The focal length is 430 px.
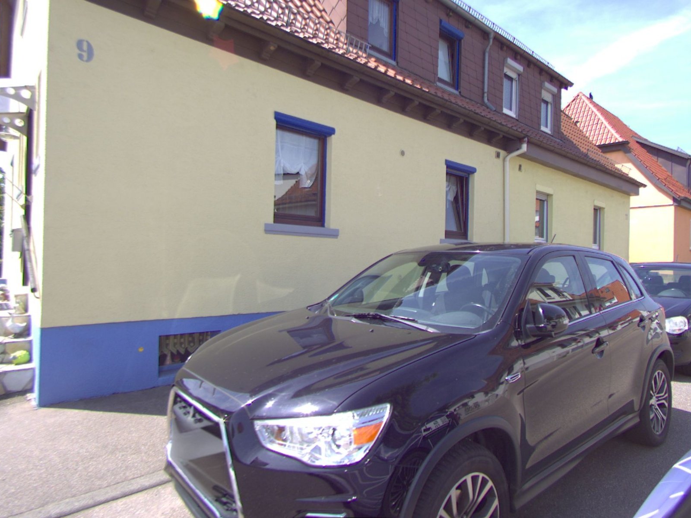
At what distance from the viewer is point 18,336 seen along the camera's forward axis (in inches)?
171

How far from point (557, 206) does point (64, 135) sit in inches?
422

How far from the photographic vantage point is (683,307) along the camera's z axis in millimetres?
5586

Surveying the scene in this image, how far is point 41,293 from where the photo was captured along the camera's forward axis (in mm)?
3769

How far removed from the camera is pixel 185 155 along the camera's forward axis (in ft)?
15.1

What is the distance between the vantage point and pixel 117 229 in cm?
416

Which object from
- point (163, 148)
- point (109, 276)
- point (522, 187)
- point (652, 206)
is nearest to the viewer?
point (109, 276)

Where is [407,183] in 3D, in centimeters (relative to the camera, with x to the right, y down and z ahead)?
(100, -118, 693)

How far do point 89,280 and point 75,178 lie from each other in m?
0.92

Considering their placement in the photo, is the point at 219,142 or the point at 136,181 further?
the point at 219,142

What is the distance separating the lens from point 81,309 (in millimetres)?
4000

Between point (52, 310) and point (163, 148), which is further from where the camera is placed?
point (163, 148)

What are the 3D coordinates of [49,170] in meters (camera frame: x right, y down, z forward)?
(-2.64, -0.76, 3.81)

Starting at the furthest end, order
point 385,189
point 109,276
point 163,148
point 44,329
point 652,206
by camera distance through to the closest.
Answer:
1. point 652,206
2. point 385,189
3. point 163,148
4. point 109,276
5. point 44,329

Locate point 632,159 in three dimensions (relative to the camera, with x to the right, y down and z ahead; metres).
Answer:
(12.73, -4.24, 19.03)

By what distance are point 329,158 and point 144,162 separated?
8.07 feet

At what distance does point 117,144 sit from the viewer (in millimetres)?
4171

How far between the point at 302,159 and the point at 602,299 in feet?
13.0

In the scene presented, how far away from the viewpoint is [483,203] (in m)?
8.36

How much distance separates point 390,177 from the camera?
6.67 meters

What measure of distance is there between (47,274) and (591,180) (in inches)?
496

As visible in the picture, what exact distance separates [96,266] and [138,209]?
2.20 feet

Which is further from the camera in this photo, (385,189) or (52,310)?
(385,189)
